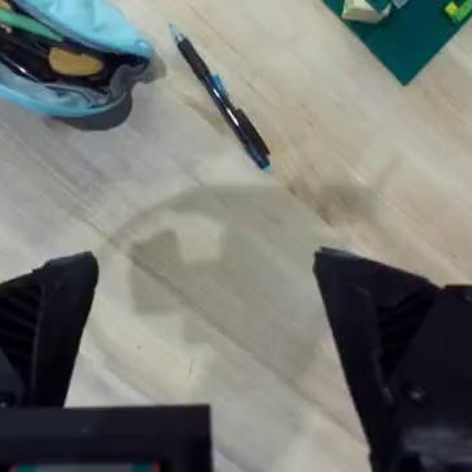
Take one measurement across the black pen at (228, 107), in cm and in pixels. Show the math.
Real size ~ 14.6 cm
Edge pixels: (171, 24), (269, 167)
Size in the image = sqrt((269 - 171)**2 + (167 - 24)**2) = 173 px
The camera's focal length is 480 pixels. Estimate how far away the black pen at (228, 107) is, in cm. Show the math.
Distance from the camera = focal length * real size / size in the image = 480 * 14.6 / 173 = 40.5 cm
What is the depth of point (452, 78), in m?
0.423
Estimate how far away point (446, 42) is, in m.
0.418
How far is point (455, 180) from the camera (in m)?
0.431
